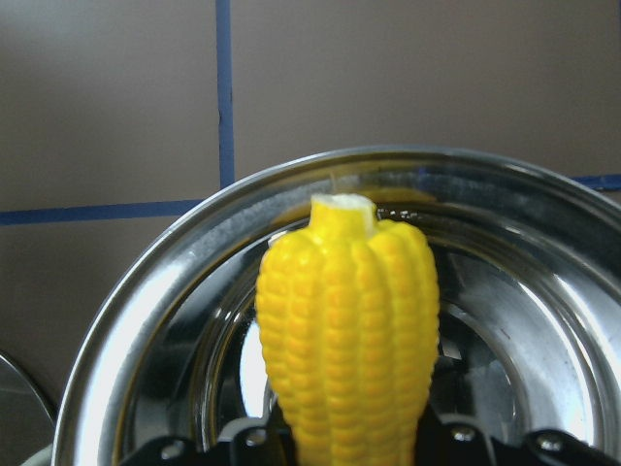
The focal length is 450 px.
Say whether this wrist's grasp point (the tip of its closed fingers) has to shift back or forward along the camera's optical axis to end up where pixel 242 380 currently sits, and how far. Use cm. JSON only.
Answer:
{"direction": "forward", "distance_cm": 7.8}

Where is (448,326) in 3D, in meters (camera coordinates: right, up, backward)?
(0.071, -0.047, -0.232)

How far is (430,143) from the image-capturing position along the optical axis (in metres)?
0.275

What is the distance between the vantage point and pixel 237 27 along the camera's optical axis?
299 millimetres

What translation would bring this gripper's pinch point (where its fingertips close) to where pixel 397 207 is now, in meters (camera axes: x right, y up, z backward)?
(0.020, 0.068, -0.007)

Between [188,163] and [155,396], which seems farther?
[188,163]

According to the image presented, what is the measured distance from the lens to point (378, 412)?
0.123 metres

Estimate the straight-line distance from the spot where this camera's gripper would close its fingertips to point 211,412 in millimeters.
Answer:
98

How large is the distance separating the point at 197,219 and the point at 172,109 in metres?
0.174

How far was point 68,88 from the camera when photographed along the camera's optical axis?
319 mm

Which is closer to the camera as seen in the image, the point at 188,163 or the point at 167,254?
the point at 167,254

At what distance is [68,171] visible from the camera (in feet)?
1.036

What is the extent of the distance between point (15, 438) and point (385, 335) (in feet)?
1.058

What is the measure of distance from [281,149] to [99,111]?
135 mm

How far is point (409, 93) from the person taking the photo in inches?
10.95

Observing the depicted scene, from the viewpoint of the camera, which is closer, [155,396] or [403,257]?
[403,257]

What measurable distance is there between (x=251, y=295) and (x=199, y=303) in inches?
1.25

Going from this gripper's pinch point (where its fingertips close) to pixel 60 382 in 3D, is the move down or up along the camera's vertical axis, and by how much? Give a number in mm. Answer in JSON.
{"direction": "down", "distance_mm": 44}

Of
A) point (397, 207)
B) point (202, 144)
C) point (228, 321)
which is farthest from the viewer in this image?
point (202, 144)

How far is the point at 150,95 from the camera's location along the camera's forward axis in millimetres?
307

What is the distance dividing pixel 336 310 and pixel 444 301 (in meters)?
0.127

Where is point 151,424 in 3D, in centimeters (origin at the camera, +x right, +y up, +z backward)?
(-6.7, -7.9, -18.8)

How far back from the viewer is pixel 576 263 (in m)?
0.158

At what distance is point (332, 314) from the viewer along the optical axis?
0.381 ft

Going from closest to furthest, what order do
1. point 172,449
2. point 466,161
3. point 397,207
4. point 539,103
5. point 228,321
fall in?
point 172,449, point 466,161, point 397,207, point 228,321, point 539,103

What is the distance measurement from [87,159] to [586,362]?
317 mm

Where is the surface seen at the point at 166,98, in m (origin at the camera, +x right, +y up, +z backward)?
(-0.099, 0.092, -0.305)
